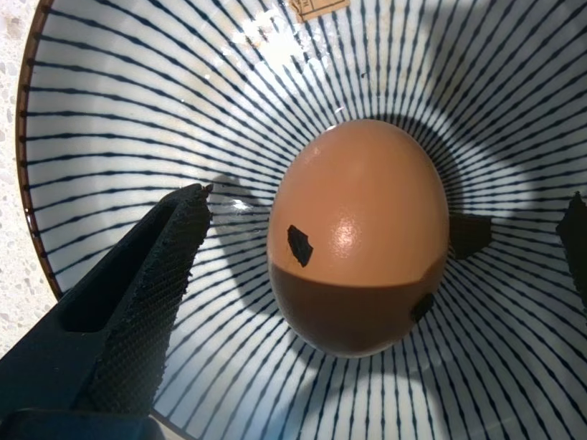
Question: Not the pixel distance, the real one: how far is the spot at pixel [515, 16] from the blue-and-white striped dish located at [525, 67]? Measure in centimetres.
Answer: About 1.2 centimetres

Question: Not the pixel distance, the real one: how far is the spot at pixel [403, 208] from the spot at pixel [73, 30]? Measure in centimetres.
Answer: About 8.2 centimetres

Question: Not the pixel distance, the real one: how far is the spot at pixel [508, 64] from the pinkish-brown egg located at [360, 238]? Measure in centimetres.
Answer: About 6.2 centimetres

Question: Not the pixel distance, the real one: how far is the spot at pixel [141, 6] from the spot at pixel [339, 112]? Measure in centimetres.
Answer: About 5.2 centimetres

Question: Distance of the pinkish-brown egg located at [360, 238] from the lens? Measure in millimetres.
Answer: About 88 millimetres

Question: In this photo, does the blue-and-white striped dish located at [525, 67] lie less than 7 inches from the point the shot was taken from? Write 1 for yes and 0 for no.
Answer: 1

